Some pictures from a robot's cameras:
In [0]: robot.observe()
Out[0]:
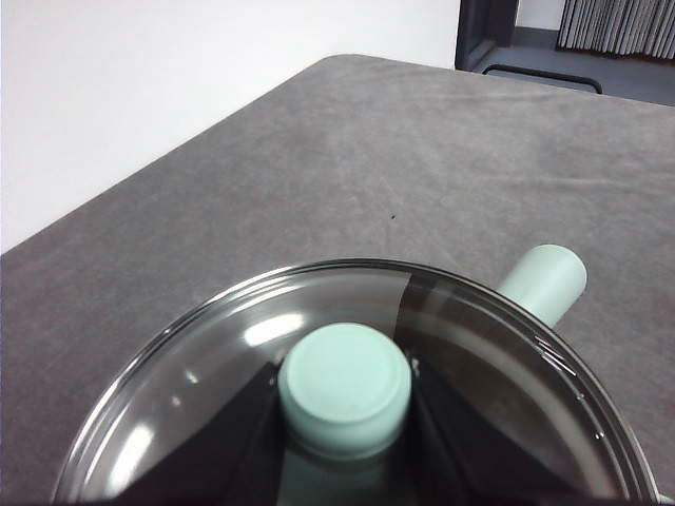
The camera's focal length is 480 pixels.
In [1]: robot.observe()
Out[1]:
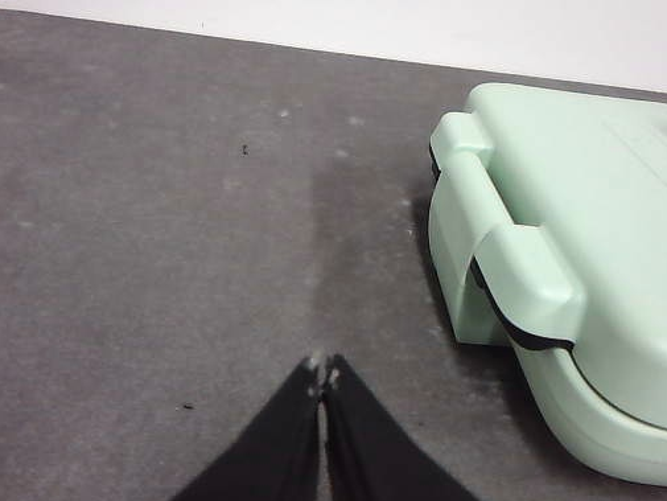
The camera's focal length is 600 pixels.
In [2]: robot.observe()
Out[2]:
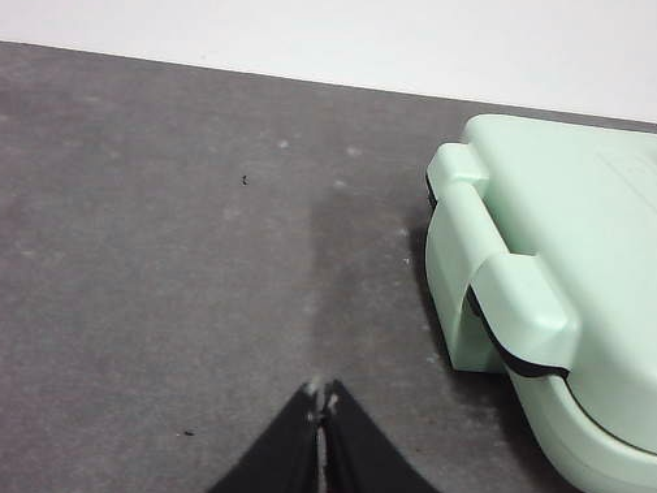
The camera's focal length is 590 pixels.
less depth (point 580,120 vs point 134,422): point 134,422
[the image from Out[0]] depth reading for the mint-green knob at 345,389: 0.104 m
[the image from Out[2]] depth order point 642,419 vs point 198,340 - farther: point 198,340
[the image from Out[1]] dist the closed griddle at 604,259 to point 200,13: 0.568 m
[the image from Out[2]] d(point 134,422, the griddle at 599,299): 0.196 m
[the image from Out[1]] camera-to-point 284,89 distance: 0.577 m
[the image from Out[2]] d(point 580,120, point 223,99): 0.414 m
